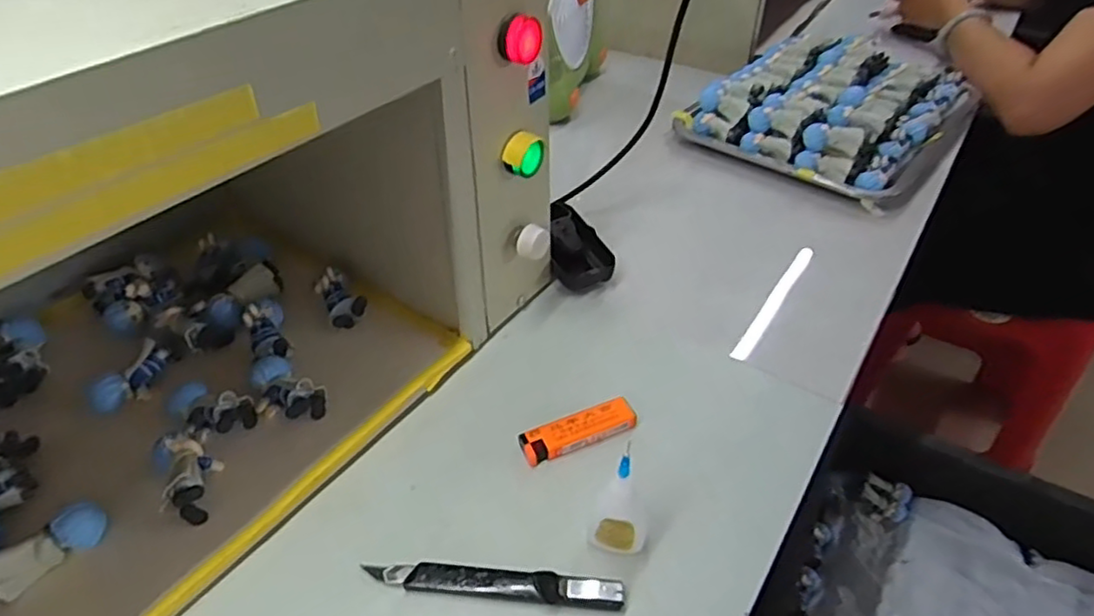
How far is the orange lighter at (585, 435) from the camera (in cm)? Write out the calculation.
Edge pixels: (522, 452), (634, 411)
True size across the line of sight ≈ 8.2 cm
Size in the image = √((634 - 522)² + (452 - 411)²) = 119 px
Focal length ≈ 650 px
Depth = focal length · true size / size in the image = 650 · 8.2 / 119 = 44.8 cm
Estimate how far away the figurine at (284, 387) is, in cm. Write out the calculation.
Edge pixels: (254, 387), (324, 387)
True size across the line of sight ≈ 4.8 cm
Size in the image = 324 - 254 = 70 px
Depth = focal length · true size / size in the image = 650 · 4.8 / 70 = 44.6 cm
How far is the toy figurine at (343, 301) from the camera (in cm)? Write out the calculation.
Edge pixels: (318, 279), (357, 321)
True size across the line of sight ≈ 4.5 cm
Size in the image = √((357 - 318)² + (321 - 279)²) = 57 px
Depth = focal length · true size / size in the image = 650 · 4.5 / 57 = 51.3 cm
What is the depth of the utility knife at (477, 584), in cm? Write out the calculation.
Edge pixels: (361, 569), (627, 596)
True size across the line of sight ≈ 14.9 cm
Size in the image = √((627 - 361)² + (596 - 569)²) = 267 px
Depth = focal length · true size / size in the image = 650 · 14.9 / 267 = 36.3 cm
